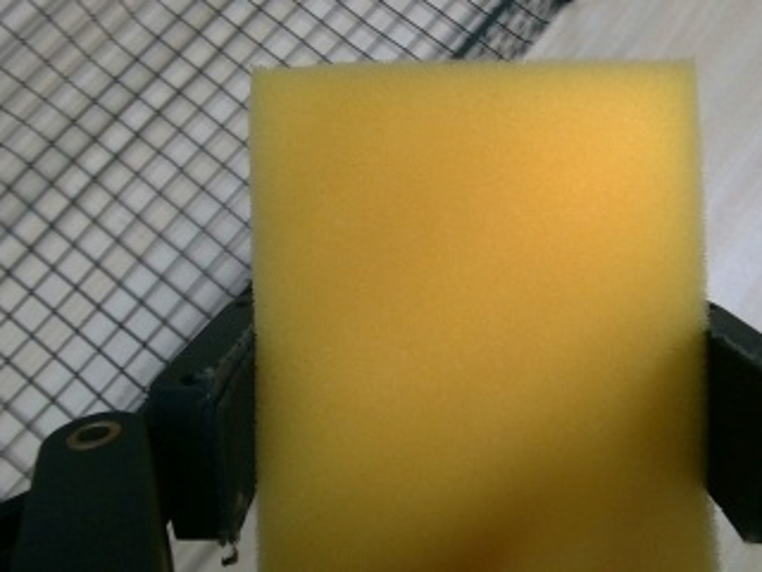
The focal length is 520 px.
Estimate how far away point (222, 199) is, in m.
0.221
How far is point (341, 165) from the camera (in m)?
0.075
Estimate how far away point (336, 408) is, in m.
0.076
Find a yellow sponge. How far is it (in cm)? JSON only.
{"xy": [479, 210], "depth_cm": 7.6}
